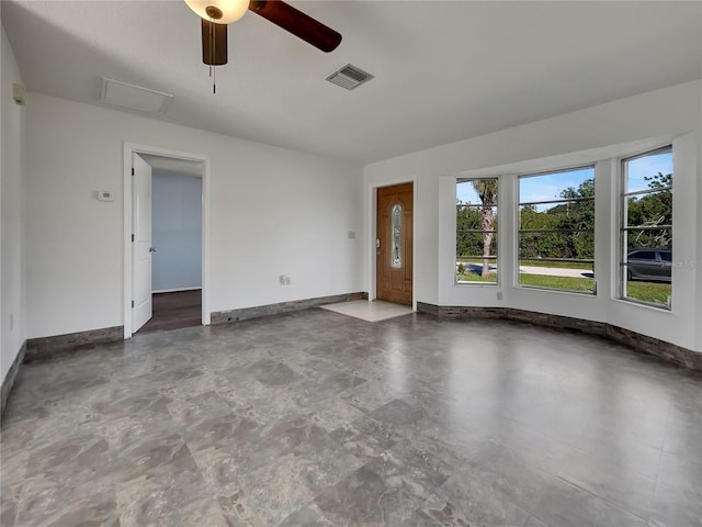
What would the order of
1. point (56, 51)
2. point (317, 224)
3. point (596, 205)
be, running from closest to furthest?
point (56, 51), point (596, 205), point (317, 224)

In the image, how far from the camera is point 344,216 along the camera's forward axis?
607cm

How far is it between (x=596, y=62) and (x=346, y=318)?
3900mm

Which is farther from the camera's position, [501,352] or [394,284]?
[394,284]

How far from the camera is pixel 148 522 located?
4.37 feet

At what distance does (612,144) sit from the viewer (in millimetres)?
3455

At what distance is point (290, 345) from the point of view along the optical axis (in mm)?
3627

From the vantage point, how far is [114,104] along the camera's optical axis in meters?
3.48

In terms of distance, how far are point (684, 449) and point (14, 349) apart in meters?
4.76

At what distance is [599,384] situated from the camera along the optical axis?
2629 mm

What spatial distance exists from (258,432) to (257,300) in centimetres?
312

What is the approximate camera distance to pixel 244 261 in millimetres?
4789

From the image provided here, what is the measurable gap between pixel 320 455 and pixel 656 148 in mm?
4425

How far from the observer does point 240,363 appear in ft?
10.1

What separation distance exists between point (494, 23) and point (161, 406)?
3503 mm

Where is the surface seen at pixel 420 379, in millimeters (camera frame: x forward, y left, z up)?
(2723, -585, -972)

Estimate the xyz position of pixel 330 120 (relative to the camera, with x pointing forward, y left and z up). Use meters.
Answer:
(3.93, 0.25, 1.74)

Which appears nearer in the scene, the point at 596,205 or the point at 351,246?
the point at 596,205

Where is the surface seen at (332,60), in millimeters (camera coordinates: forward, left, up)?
(2660, 149, 1662)

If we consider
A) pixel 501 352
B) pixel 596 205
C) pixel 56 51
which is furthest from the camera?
pixel 596 205

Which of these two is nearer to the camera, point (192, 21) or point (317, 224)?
point (192, 21)

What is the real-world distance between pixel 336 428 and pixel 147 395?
1497mm

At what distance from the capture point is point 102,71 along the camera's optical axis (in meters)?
2.84
